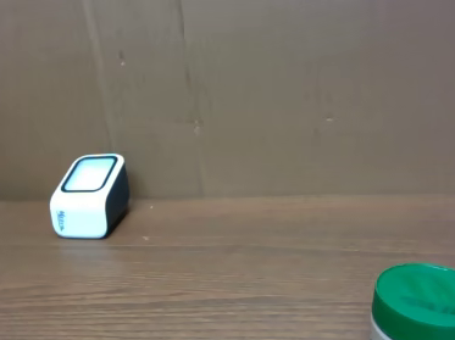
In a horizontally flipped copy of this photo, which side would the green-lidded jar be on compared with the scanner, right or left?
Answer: left
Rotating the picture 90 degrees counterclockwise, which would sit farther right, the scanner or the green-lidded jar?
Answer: the green-lidded jar
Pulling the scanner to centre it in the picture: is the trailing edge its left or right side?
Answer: left
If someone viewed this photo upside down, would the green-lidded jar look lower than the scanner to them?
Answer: no
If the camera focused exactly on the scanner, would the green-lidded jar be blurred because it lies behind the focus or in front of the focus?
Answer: in front of the focus
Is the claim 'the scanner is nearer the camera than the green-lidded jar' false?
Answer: yes
